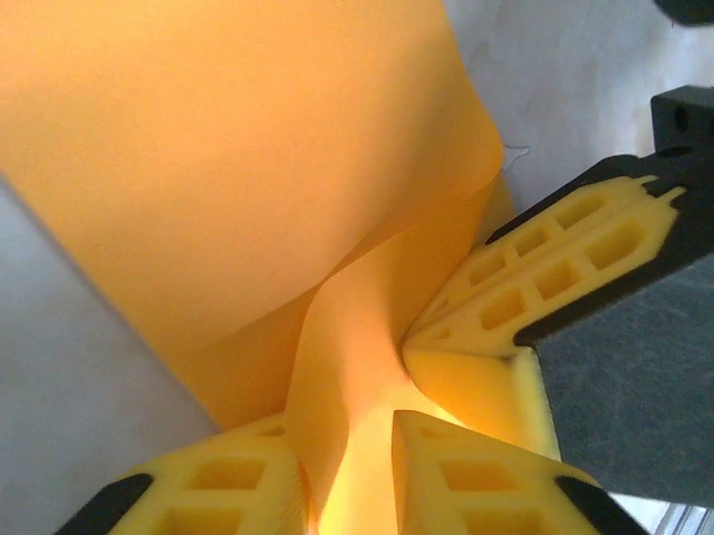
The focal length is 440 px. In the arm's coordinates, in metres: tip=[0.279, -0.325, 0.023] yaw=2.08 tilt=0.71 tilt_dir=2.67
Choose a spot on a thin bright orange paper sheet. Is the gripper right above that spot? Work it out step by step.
Thin bright orange paper sheet: pixel (221, 155)
Going straight down, the gripper lands at: (335, 420)
Error right in the image ≈ -0.025 m
Error up in the image ≈ 0.058 m
Image right, in the arm's axes = (cos(yaw), sin(yaw)) = (cos(2.08), sin(2.08)) = (-0.487, 0.873)
Image up, in the arm's axes = (-sin(yaw), cos(yaw)) = (-0.873, -0.487)
Move = error right * image right + error up * image up = -0.025 * (-0.487, 0.873) + 0.058 * (-0.873, -0.487) = (-0.038, -0.050) m
New position = tip + move = (0.279, -0.325) + (-0.038, -0.050) = (0.241, -0.375) m
Distance to move = sqrt((-0.038)^2 + (-0.050)^2) = 0.063 m
Lined up (within 0.02 m)? 0.063 >= 0.02, so no
